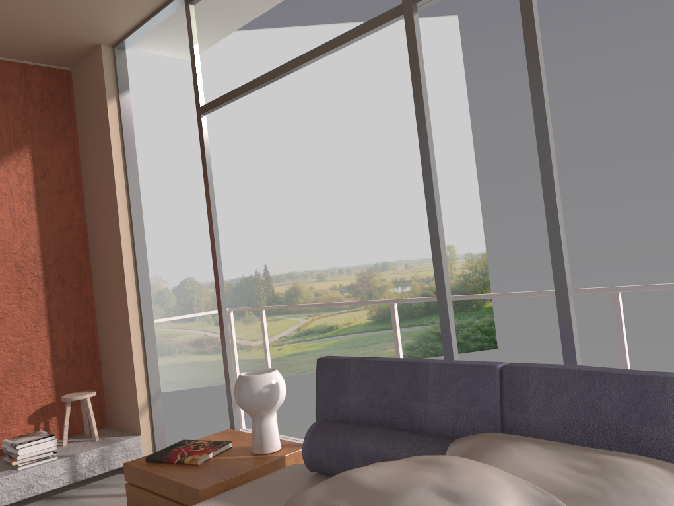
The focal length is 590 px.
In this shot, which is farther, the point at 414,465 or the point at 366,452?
the point at 366,452

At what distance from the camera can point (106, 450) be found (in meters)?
4.06

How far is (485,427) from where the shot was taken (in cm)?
182

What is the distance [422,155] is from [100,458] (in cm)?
311

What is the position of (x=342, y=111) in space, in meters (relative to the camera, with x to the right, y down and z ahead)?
(0.22, -5.24, 21.67)

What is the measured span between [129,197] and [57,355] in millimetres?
1325

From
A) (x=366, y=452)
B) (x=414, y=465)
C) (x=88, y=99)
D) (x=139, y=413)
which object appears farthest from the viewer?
(x=88, y=99)

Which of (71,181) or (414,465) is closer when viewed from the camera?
(414,465)

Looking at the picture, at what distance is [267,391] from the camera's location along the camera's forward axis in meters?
2.44

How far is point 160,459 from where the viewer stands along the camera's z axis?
251 cm

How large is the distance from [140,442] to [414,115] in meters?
19.3

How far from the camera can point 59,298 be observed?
14.8 feet

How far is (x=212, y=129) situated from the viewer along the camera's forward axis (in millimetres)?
21200

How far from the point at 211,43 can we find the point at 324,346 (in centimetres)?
1747

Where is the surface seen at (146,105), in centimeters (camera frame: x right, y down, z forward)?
(-685, -530, 2102)

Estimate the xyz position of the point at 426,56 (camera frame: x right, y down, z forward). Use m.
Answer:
(3.36, -7.39, 22.04)

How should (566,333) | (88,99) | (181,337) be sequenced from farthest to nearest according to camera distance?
(181,337), (88,99), (566,333)

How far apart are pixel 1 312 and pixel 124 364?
3.06 feet

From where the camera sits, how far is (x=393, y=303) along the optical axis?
3.63 metres

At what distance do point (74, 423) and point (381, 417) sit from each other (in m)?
3.29

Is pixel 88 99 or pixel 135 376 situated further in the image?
pixel 88 99

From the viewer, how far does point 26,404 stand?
426cm

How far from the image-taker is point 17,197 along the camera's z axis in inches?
172
